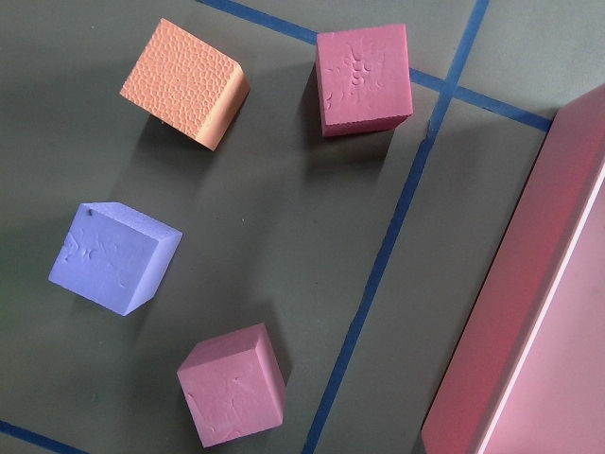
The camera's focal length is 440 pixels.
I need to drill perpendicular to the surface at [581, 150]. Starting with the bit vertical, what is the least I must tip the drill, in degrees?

86

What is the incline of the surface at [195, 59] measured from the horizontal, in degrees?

1

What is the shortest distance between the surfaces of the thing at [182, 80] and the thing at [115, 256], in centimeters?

6.8

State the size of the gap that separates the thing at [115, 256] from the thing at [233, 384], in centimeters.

5.1

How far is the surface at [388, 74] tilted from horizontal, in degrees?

1

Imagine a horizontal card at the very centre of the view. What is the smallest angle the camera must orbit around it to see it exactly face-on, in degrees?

4

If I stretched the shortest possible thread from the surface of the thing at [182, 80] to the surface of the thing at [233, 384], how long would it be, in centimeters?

14.3

